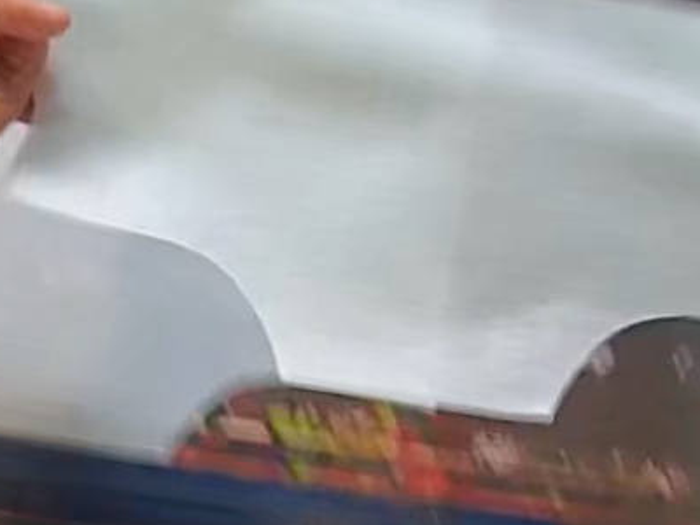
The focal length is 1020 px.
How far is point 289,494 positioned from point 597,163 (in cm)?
21.0

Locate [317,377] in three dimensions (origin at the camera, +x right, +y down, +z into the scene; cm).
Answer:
(-1.1, 3.8, 33.9)

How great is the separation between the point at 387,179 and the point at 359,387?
0.073 meters

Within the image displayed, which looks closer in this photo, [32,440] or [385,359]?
[385,359]

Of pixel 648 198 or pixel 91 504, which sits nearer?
pixel 648 198

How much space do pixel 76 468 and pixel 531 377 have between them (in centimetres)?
23.5

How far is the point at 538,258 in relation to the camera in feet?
1.122

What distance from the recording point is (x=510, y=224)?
346 mm

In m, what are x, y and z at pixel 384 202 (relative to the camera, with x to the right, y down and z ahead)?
(0.012, -0.021, 0.353)

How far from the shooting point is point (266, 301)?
0.346 meters

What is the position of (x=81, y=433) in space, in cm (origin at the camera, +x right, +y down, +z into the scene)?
(-12.1, 7.7, 46.3)

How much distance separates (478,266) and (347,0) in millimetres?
105

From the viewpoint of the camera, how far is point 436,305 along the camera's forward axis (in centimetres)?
34.4

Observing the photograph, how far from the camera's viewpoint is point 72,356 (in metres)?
0.458

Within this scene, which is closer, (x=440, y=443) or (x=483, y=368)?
(x=483, y=368)

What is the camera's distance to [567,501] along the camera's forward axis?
0.455 meters

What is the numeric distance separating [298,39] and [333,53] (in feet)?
0.044

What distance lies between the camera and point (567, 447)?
45.6cm

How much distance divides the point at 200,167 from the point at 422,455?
6.95 inches

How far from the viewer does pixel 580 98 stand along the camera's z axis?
34.4 centimetres

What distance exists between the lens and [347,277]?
1.143ft
